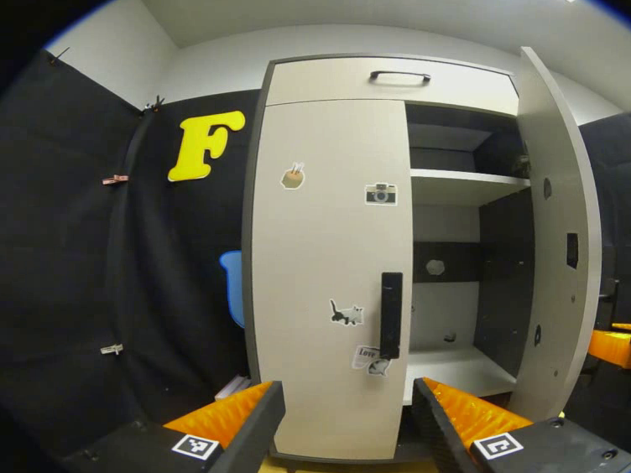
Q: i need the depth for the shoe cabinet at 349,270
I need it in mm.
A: ~401 millimetres
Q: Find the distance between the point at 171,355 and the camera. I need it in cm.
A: ~82.7 centimetres
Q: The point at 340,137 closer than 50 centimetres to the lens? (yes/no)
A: Yes
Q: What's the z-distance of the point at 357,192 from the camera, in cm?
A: ~41.1 centimetres
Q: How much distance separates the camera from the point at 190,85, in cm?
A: ~96.3 centimetres
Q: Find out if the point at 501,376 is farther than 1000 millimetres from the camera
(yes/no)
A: No
